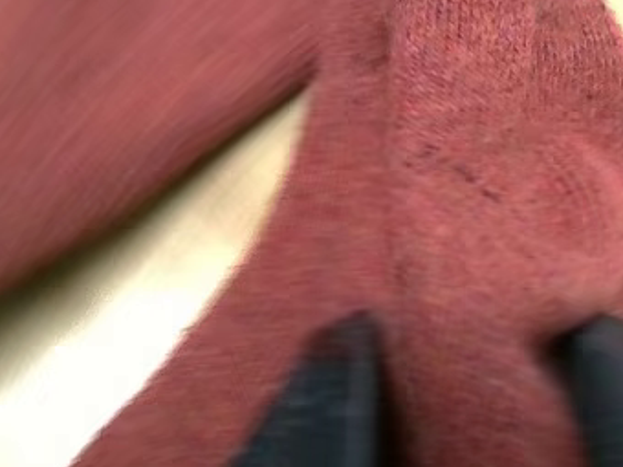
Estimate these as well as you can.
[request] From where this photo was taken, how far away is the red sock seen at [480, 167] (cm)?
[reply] 9.2 centimetres.
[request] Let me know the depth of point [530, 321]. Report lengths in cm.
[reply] 7.8 centimetres.
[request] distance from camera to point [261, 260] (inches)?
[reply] 4.7 inches.
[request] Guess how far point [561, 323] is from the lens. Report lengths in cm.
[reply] 7.8 centimetres.
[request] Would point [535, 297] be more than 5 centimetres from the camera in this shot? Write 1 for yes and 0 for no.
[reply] 1
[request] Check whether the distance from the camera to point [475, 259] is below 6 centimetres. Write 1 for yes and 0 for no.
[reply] 0
